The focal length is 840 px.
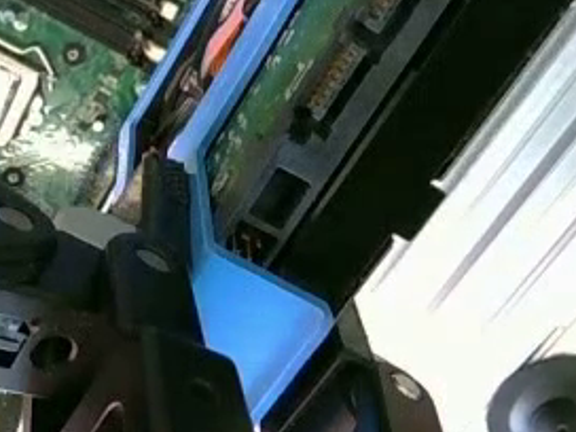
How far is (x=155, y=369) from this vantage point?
8.6 cm

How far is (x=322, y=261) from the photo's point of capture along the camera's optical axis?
138 millimetres

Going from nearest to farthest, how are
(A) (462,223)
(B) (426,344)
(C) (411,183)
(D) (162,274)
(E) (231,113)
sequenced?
(D) (162,274) < (C) (411,183) < (E) (231,113) < (A) (462,223) < (B) (426,344)

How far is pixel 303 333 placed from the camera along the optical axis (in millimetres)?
132

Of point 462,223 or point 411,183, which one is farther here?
point 462,223

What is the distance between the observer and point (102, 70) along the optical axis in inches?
16.59

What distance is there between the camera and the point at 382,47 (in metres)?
0.128

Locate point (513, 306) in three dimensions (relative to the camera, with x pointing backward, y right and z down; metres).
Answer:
(-0.526, 0.135, 0.055)

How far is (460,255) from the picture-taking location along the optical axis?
50.7 cm

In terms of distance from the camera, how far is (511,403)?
546 mm

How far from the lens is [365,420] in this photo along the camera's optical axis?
0.119 m

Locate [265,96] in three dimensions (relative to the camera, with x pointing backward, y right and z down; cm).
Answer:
(-14.5, -0.4, -2.0)

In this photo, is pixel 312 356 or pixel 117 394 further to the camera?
pixel 312 356

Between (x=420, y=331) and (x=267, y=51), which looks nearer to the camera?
(x=267, y=51)

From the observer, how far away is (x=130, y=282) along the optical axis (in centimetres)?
10.5

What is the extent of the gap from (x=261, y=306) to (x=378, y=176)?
27 millimetres

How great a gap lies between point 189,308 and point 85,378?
0.016 m

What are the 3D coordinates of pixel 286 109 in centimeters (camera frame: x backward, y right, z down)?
(-13.4, 0.0, -1.6)

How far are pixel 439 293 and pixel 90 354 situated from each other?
428 mm

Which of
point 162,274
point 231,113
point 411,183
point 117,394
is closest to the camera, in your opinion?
point 117,394

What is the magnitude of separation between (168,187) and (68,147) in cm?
30.4

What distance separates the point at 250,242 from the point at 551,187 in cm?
39.1

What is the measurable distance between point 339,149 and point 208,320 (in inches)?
1.31
